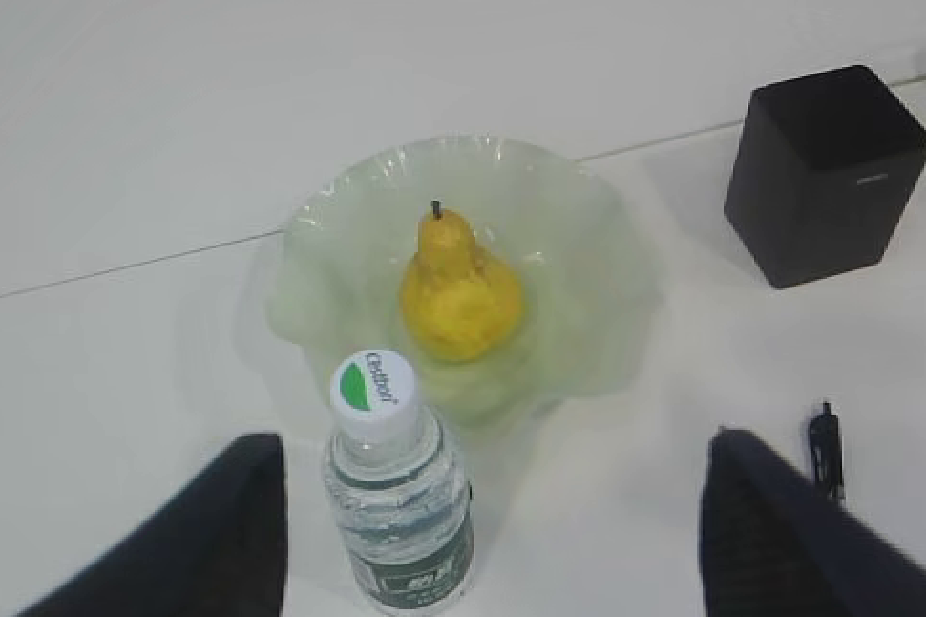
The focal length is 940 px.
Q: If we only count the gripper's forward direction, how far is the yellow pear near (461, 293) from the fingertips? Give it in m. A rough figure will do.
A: ~0.37 meters
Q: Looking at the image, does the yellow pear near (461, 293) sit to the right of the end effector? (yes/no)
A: no
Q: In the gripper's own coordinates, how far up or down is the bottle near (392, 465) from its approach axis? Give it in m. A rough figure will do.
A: down 0.13 meters
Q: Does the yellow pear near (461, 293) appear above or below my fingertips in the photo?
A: above
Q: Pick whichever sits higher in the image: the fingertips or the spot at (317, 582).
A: the fingertips
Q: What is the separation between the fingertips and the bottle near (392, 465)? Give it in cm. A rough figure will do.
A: ~24 centimeters
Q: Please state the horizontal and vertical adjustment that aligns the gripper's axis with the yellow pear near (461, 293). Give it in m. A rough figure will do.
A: left 0.01 meters / down 0.13 meters
